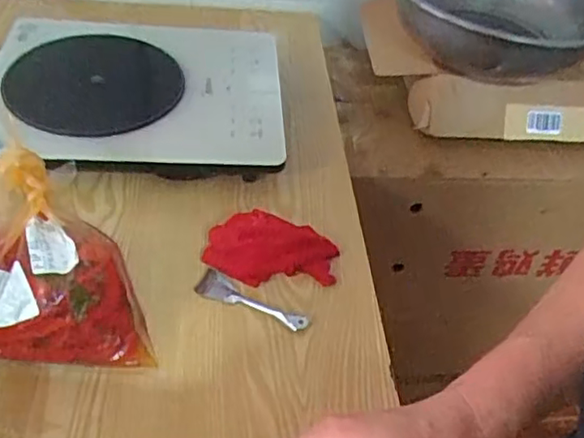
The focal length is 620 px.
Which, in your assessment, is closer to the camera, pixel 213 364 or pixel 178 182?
pixel 213 364

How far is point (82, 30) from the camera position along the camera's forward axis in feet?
2.634

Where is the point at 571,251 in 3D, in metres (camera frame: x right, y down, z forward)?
(0.455, 0.054, 0.996)

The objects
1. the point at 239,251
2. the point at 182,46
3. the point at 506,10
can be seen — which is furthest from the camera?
the point at 506,10

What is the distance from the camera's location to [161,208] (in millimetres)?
676

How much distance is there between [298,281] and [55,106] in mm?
474

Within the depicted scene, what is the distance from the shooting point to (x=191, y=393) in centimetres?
55.8

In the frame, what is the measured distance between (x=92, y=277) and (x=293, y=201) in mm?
282

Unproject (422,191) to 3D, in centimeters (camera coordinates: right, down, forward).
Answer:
(18.3, -3.9, 85.9)

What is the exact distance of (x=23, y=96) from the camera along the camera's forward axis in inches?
34.07

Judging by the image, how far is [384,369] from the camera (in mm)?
596

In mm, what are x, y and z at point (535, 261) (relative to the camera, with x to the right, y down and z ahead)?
(402, 70, 1008)

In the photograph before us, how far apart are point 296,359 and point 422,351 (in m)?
0.589

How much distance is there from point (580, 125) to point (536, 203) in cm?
13.2

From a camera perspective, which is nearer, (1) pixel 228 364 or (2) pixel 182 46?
(1) pixel 228 364

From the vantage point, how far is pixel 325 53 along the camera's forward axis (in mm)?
1018

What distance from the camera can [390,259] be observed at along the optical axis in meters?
0.957

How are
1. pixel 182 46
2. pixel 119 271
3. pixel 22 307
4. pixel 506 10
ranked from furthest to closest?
pixel 506 10 → pixel 182 46 → pixel 119 271 → pixel 22 307

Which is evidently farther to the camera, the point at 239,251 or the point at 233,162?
the point at 233,162

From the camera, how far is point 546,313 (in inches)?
14.86

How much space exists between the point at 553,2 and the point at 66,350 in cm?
87.3

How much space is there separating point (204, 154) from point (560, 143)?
1.756ft

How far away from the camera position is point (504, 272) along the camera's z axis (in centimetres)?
102.2
